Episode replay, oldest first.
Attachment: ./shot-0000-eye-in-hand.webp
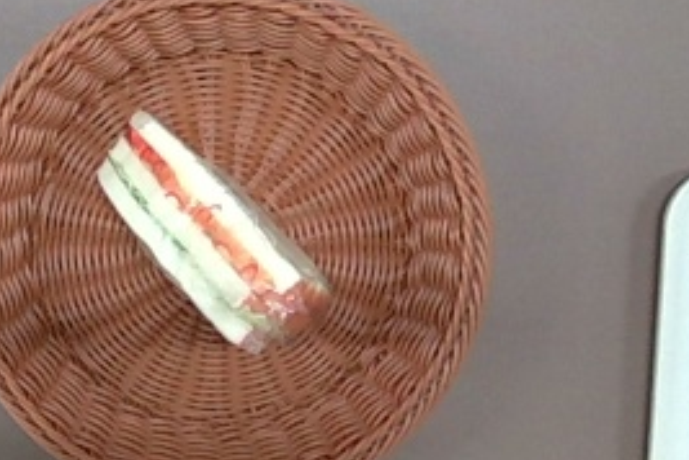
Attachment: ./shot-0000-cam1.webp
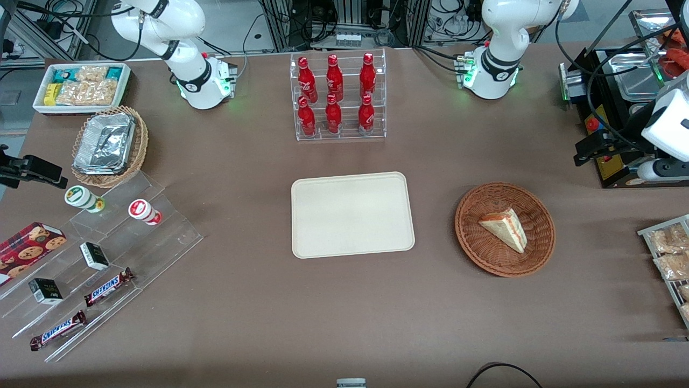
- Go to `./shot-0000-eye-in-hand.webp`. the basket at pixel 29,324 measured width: 29 cm
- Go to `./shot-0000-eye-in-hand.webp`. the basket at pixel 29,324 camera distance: 58 cm
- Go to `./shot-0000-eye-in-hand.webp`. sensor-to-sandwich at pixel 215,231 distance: 49 cm
